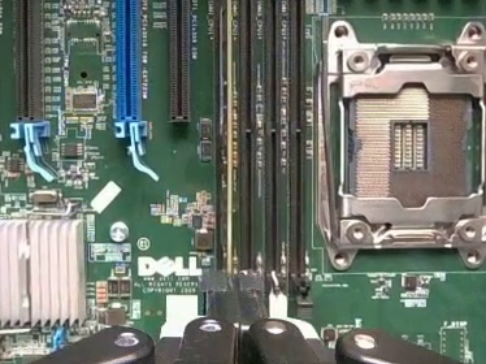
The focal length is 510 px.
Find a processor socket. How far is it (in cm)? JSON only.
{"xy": [407, 113], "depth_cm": 21.0}
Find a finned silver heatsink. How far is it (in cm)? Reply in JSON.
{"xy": [29, 261], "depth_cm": 20.6}
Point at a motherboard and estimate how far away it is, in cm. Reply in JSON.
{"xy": [332, 68], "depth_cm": 21.1}
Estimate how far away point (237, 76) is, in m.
0.211
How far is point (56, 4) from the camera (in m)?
0.212
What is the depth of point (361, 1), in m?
0.212
